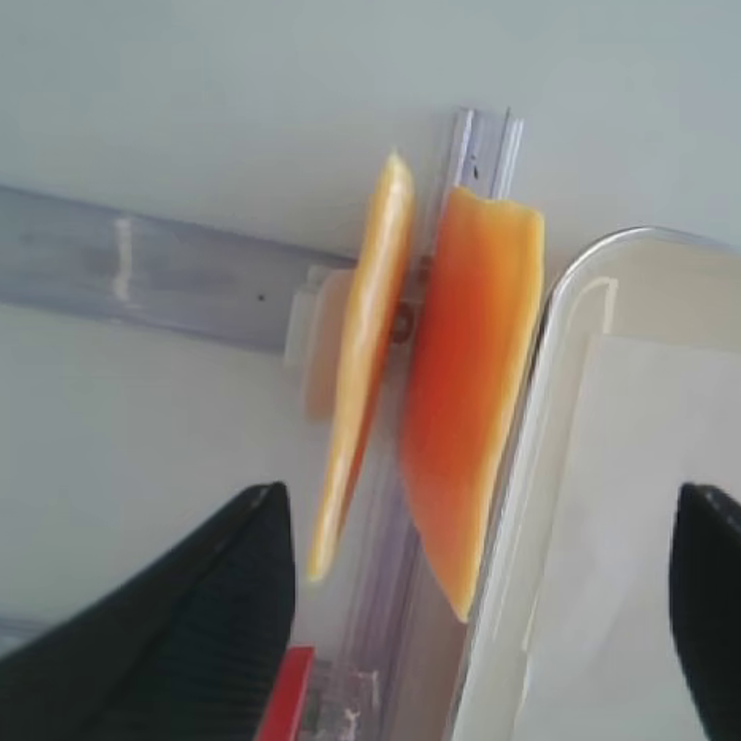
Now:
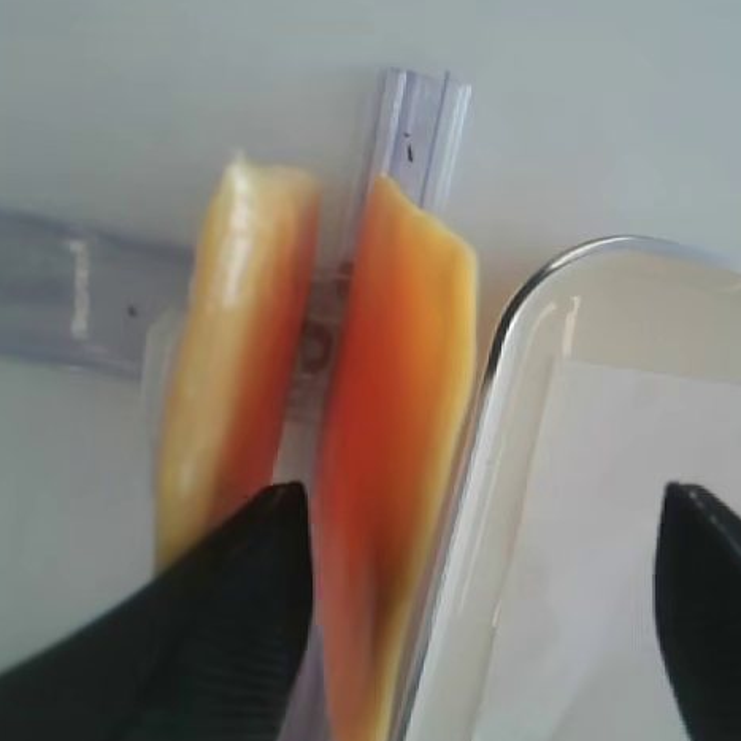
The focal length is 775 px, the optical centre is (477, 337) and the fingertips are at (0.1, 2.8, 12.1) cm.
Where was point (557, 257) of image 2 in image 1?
[590, 246]
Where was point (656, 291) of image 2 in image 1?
[674, 274]
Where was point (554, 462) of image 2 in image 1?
[591, 421]
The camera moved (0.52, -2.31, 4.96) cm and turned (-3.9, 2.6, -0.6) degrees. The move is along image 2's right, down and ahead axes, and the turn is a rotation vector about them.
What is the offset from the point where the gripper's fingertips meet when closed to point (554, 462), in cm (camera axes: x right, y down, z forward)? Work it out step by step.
Same point in image 1: (591, 421)
Lens distortion: small
Corrected for the turn = (591, 421) rotated by (3.9, -2.6, 0.6) degrees = (554, 369)
Disparity in y = 369 − 462 = -93 px
Pixels from centre = 369 − 337 = 32 px
Depth = (focal length × move down − pixels from centre × move ahead) ÷ disparity = (775 × (-2.31) − 32 × 4.96) ÷ (-93) = (-1790.25 − 158.72) ÷ (-93) = -1948.97 ÷ (-93) = 21.0 cm
Right of the camera = (x − centre x) × depth ÷ focal length = (554 − 477) × 21.0 ÷ 775 = 2.1 cm
Down from the camera = (y − centre y) × depth ÷ focal length = (462 − 337) × 21.0 ÷ 775 = 3.4 cm
From the fingertips = (right, down, depth) − fingertips = (2.1, 3.4, 21.0) − (0.1, 2.8, 12.1) = (2.0, 0.6, 8.9) cm
If I closed now, would that point be between the fingertips? no
